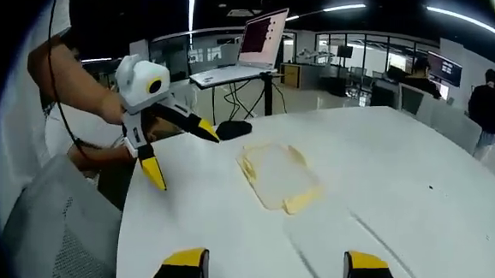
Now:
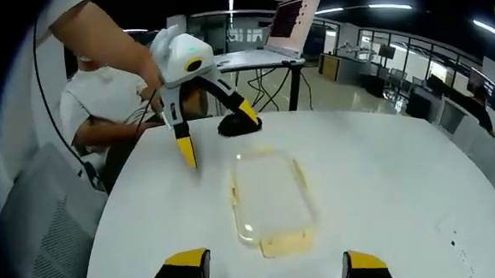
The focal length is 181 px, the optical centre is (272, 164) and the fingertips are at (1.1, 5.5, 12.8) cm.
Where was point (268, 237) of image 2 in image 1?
[288, 198]
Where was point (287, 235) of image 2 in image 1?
[301, 195]
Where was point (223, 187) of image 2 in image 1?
[238, 173]
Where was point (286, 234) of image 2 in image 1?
[300, 195]
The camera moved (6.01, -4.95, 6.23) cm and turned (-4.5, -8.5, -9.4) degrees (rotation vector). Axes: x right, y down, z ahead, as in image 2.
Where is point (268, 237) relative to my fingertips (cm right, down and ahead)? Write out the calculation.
Same point in image 1: (288, 198)
Lens distortion: small
Corrected for the turn = (288, 198) rotated by (4.5, 8.5, 9.4) degrees = (310, 188)
Disparity in y = 188 - 237 = -49 px
Pixels from centre = 188 - 164 = 24 px
Depth = (focal length * move down - pixels from centre * move ahead) / disparity = (181 * (-4.95) - 24 * 6.23) / (-49) = (-895.95 - 149.52) / (-49) = -1045.47 / (-49) = 21.3 cm
Right of the camera ≈ -0.5 cm
Down from the camera ≈ 9.1 cm
Offset = (right, down, depth) - fingertips = (-0.5, 9.1, 21.3) - (1.1, 5.5, 12.8) = (-1.6, 3.6, 8.5) cm
Would the fingertips close on that exact spot? no
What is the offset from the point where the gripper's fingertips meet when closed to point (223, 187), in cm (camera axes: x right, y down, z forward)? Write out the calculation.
Same point in image 1: (238, 173)
Lens distortion: small
Corrected for the turn = (238, 173) rotated by (4.5, 8.5, 9.4) degrees = (265, 155)
Disparity in x = 265 - 223 = 42 px
Pixels from centre = 265 - 272 = -7 px
Depth = (focal length * move right - pixels from centre * move ahead) / disparity = (181 * 6.01 - (-7) * 6.23) / 42 = (1087.81 - (-43.61)) / 42 = 1131.42 / 42 = 26.9 cm
Right of the camera = (x - centre x) * depth / focal length = (223 - 272) * 26.9 / 181 = -7.3 cm
Down from the camera = (y - centre y) * depth / focal length = (187 - 164) * 26.9 / 181 = 3.4 cm
Offset = (right, down, depth) - fingertips = (-7.3, 3.4, 26.9) - (1.1, 5.5, 12.8) = (-8.4, -2.1, 14.1) cm
Would the fingertips close on that exact spot? no
